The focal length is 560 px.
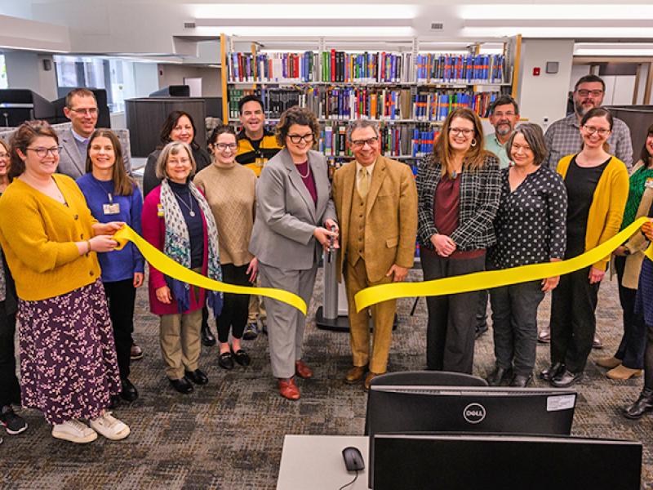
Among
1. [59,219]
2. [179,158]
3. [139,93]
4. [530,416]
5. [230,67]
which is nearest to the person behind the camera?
[530,416]

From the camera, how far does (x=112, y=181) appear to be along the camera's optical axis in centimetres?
321

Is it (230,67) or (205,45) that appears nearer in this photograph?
(230,67)

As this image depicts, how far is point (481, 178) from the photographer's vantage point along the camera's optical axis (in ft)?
10.5

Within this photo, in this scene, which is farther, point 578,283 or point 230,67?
point 230,67

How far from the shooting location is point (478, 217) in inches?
125

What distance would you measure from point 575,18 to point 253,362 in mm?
8430

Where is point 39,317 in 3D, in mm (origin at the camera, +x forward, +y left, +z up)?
(2791, 1421, -358)

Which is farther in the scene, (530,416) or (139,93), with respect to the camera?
(139,93)

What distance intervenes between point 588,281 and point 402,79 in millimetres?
3216

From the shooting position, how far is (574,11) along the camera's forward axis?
9375 millimetres

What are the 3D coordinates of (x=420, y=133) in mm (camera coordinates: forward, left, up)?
(6012, -1006, 1188)

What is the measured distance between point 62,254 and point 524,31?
8.96 m

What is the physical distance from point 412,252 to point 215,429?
1.56 meters

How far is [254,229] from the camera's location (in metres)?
3.45

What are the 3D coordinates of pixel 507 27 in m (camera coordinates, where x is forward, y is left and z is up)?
(9.49, -3.05, 3.66)

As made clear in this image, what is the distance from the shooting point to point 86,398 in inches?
120

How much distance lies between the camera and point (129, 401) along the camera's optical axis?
3.56 meters

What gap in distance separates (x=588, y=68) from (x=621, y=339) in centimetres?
1243

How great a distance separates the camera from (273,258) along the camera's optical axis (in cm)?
337

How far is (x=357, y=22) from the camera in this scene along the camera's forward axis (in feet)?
31.6

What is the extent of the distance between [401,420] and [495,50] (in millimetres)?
10430

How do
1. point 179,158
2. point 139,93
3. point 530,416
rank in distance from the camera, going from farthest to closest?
point 139,93, point 179,158, point 530,416
